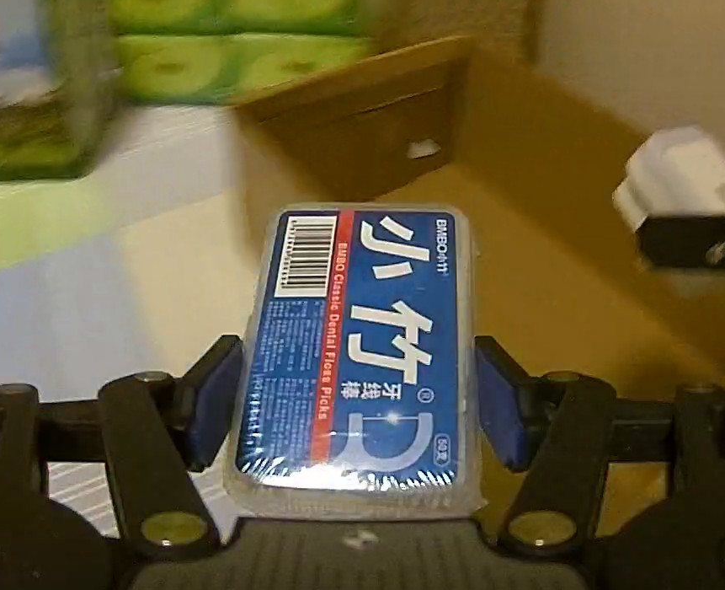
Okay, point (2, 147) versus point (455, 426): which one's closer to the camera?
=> point (455, 426)
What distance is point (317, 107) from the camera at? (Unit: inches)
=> about 16.6 inches
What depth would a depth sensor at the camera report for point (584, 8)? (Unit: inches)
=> about 34.1 inches
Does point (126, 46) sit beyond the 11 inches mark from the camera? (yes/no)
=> yes
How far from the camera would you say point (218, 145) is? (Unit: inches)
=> about 22.3 inches
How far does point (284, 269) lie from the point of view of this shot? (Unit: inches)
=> about 6.1 inches
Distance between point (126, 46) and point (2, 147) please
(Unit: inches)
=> about 6.5 inches
